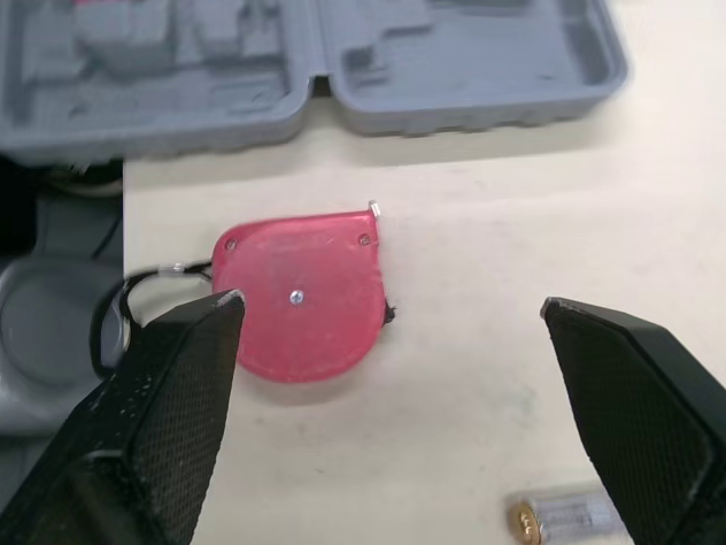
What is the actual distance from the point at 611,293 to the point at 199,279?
0.533 ft

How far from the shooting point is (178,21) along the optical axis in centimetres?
18.3

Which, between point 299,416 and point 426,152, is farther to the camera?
point 426,152

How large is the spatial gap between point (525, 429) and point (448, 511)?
0.04m

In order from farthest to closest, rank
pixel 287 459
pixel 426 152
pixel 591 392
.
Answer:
pixel 426 152, pixel 287 459, pixel 591 392

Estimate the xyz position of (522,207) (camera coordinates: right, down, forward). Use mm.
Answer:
(66, -27, 185)

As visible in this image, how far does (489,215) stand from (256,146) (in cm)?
10.0

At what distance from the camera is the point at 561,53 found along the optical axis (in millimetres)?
198

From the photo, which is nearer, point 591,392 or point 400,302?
point 591,392

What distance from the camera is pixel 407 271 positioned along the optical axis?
0.18 metres

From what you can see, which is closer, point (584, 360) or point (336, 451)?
point (584, 360)

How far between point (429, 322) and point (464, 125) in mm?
80

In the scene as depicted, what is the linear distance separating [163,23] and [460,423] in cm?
19.1

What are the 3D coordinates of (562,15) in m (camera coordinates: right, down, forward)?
(0.091, -0.117, 0.202)

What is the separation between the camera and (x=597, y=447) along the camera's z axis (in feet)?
0.26

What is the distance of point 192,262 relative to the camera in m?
0.17

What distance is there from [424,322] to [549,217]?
0.07 metres

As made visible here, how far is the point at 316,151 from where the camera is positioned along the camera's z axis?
0.18 m

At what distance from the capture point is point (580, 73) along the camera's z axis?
0.637 ft

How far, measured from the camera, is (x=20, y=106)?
16.4 cm

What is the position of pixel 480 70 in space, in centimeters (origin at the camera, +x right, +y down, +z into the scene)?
(5.1, -8.7, 19.4)

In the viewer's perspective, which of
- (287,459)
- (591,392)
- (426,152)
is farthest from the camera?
(426,152)

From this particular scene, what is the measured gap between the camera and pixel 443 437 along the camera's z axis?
0.16 m
